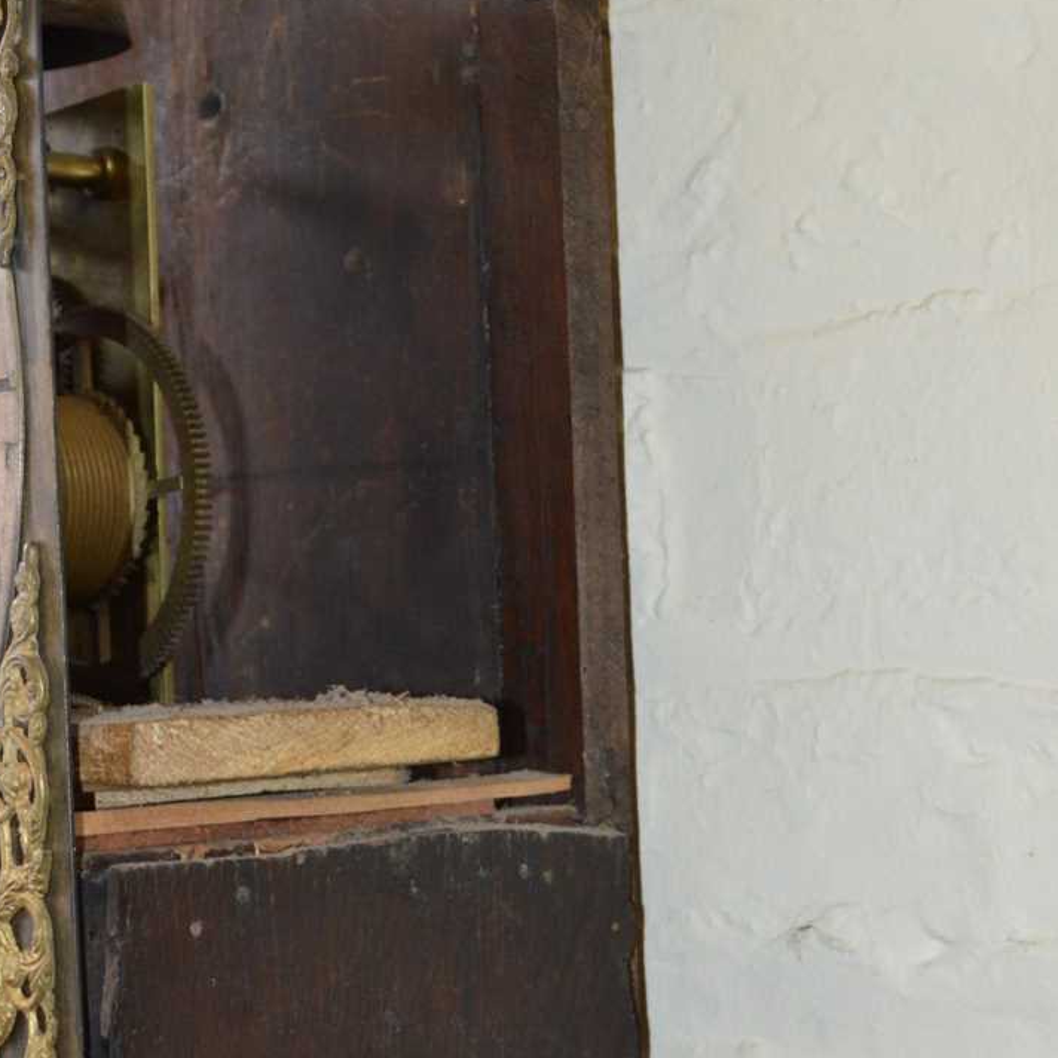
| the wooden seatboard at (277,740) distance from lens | 0.73 metres |
